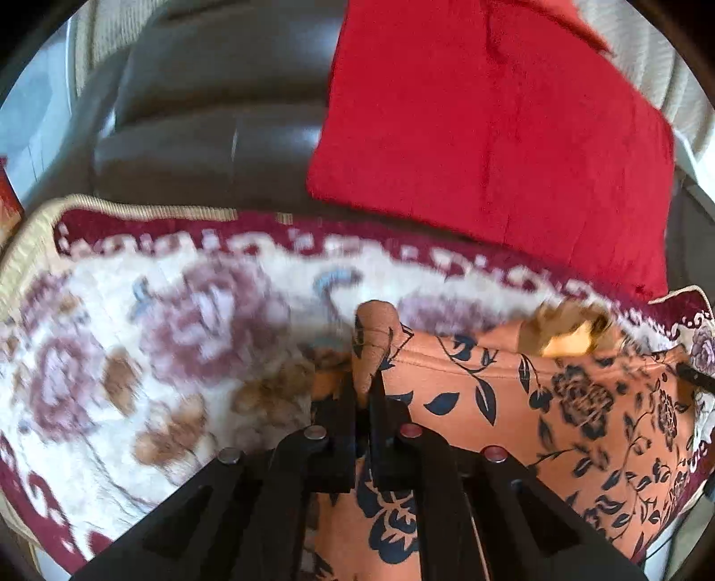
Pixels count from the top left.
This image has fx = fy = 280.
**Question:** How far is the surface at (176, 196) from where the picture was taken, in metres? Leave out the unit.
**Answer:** 0.314

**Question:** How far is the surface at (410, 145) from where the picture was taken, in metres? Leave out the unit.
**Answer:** 0.306

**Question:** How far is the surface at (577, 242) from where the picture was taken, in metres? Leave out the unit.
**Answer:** 0.347

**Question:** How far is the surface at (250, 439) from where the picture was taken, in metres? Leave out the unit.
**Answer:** 0.148

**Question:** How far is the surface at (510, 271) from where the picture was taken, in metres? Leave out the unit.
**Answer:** 0.284

